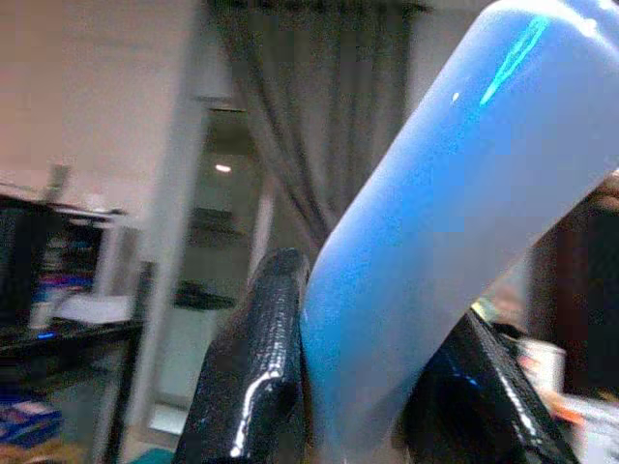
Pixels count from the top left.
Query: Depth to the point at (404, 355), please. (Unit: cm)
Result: 6.1 centimetres
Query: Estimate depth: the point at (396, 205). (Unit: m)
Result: 0.058 metres
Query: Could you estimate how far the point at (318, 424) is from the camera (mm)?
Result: 67 millimetres
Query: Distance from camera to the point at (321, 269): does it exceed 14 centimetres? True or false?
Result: false
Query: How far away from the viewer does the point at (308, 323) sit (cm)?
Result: 6.5 centimetres
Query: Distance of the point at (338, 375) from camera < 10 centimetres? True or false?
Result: true
